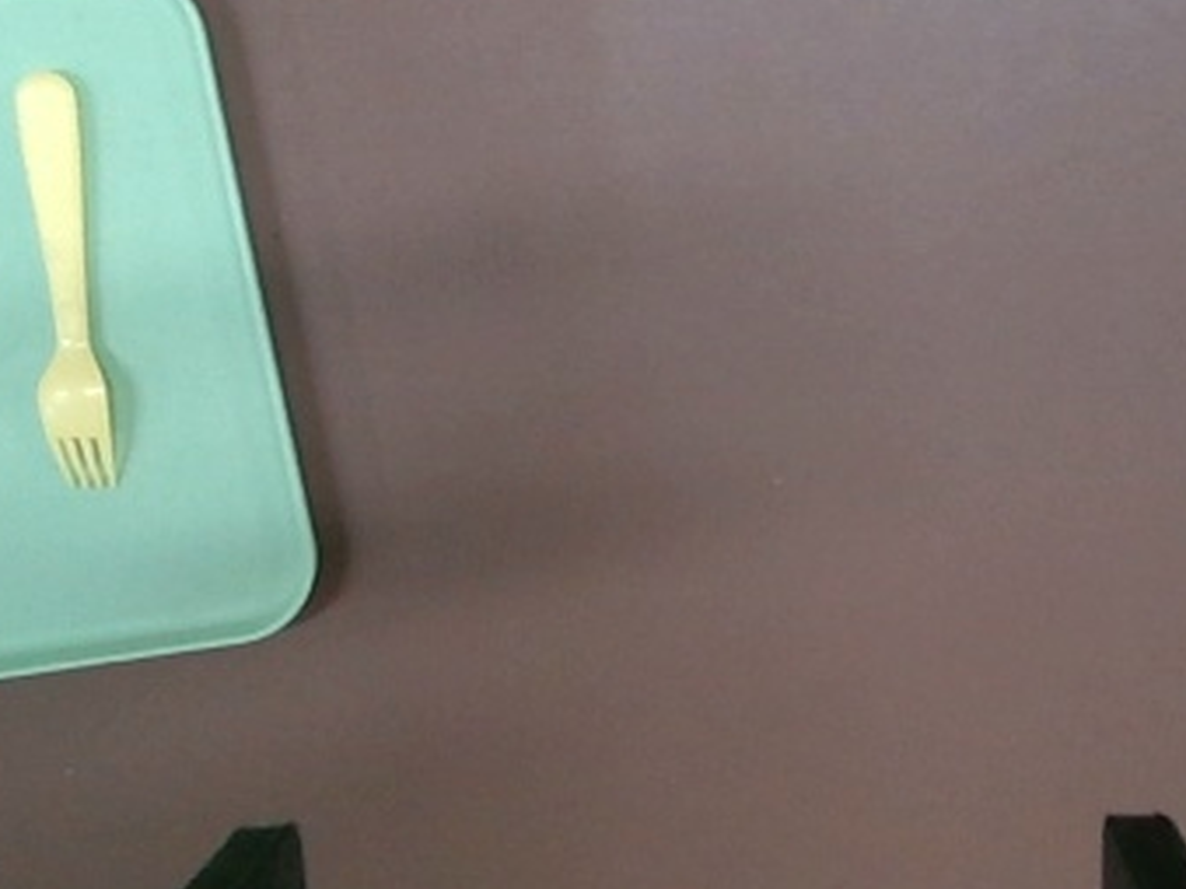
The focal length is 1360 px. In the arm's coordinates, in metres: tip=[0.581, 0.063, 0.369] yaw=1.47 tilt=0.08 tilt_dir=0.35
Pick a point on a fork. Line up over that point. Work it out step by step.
Fork: pixel (75, 400)
Spot straight below the gripper: (726, 324)
Offset right in the image ≈ -0.248 m
Offset up in the image ≈ -0.023 m
Image right, in the arm's axes = (cos(yaw), sin(yaw)) = (cos(1.47), sin(1.47)) = (0.101, 0.995)
Image up, in the arm's axes = (-sin(yaw), cos(yaw)) = (-0.995, 0.101)
Move = offset right × image right + offset up × image up = -0.248 × (0.101, 0.995) + (-0.023) × (-0.995, 0.101) = (-0.002, -0.249) m
Target = tip + move = (0.581, 0.063) + (-0.002, -0.249) = (0.579, -0.186) m
Length of the move = √((-0.002)² + (-0.249)²) = 0.249 m
Lined up before the move (within 0.02 m)? 0.249 ≥ 0.02, so no
